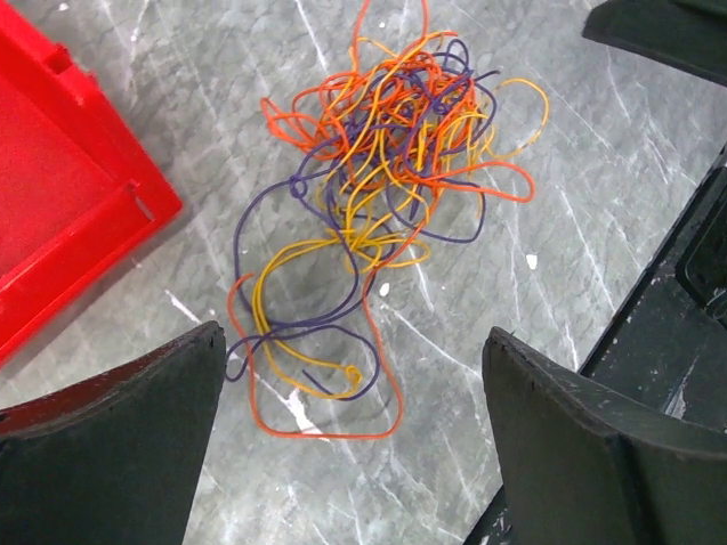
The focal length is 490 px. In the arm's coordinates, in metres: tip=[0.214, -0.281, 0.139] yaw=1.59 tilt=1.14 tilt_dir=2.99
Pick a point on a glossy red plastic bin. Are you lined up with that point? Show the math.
Glossy red plastic bin: pixel (31, 188)
Spot straight below the gripper: (286, 356)
Offset right in the image ≈ -0.128 m
Offset up in the image ≈ 0.076 m
Image right, in the arm's axes = (cos(yaw), sin(yaw)) = (cos(1.59), sin(1.59)) = (-0.019, 1.000)
Image up, in the arm's axes = (-sin(yaw), cos(yaw)) = (-1.000, -0.019)
Move = offset right · image right + offset up · image up = -0.128 · (-0.019, 1.000) + 0.076 · (-1.000, -0.019) = (-0.074, -0.129) m
Goal = tip + move = (0.214, -0.281) + (-0.074, -0.129) = (0.140, -0.410) m
Length of the move = √((-0.074)² + (-0.129)²) = 0.149 m
Lined up (within 0.02 m)? 0.149 ≥ 0.02, so no
